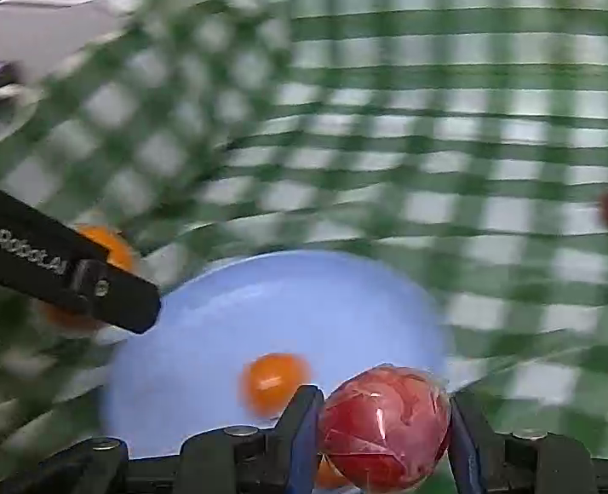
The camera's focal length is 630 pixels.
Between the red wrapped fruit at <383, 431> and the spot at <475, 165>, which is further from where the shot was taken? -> Farther: the spot at <475, 165>
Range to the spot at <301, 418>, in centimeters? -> Its depth is about 12.3cm.
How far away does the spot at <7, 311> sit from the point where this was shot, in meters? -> The spot at <7, 311> sits about 0.406m away.
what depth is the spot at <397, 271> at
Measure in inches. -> It's 16.9in away.
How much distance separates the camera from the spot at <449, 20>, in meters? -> Estimated at 0.613m.
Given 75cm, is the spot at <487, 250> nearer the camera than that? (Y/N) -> Y.
